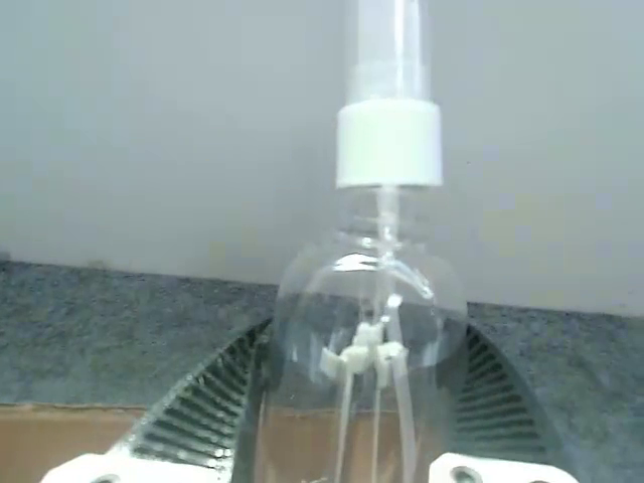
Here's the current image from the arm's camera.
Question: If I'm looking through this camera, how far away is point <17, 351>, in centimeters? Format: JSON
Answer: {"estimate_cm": 20.6}

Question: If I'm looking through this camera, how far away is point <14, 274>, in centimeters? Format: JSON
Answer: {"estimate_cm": 25.9}

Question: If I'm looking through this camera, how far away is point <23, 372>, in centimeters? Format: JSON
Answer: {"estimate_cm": 19.5}

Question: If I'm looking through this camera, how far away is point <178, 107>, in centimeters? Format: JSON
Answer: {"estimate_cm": 20.9}

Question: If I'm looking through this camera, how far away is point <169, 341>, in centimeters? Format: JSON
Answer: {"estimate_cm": 21.3}

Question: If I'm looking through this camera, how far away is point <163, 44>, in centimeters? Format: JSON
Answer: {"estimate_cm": 19.5}

